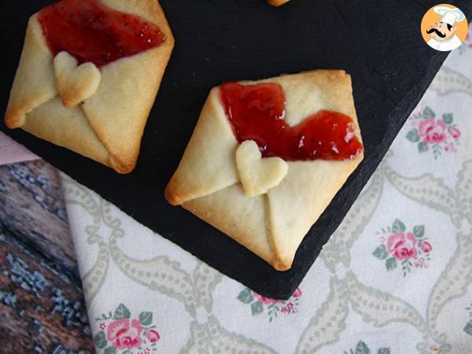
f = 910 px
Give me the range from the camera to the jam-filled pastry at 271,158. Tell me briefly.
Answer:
Around 425 mm.
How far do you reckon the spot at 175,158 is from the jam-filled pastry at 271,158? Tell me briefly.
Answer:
Estimated: 56 mm.
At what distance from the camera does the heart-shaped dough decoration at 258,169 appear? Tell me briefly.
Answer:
It's about 423 mm away.
